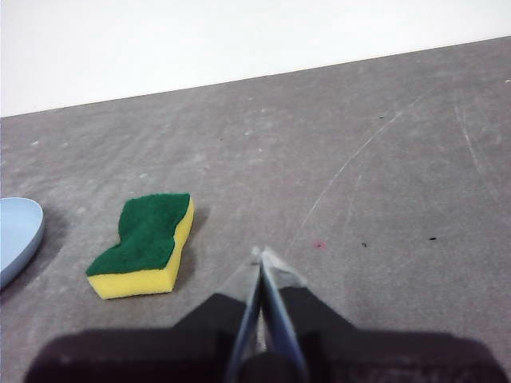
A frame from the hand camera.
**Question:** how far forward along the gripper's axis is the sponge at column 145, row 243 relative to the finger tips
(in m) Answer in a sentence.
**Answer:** In the pointing direction, the distance still to close between the jaws and the sponge at column 145, row 243 is 0.148 m.

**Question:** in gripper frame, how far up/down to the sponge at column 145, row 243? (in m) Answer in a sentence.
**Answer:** In gripper coordinates, the vertical correction needed to align with the sponge at column 145, row 243 is 0.077 m down.

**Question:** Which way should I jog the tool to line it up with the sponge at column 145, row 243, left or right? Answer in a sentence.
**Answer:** Measured against the claw, the sponge at column 145, row 243 lies left.

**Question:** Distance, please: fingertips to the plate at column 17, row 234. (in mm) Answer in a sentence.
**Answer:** The distance from the fingertips to the plate at column 17, row 234 is 366 mm.

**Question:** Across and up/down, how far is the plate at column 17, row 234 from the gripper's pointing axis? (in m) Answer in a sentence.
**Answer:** Aligning the claw with the plate at column 17, row 234 in the gripper's own frame takes 0.261 m left and 0.113 m down.

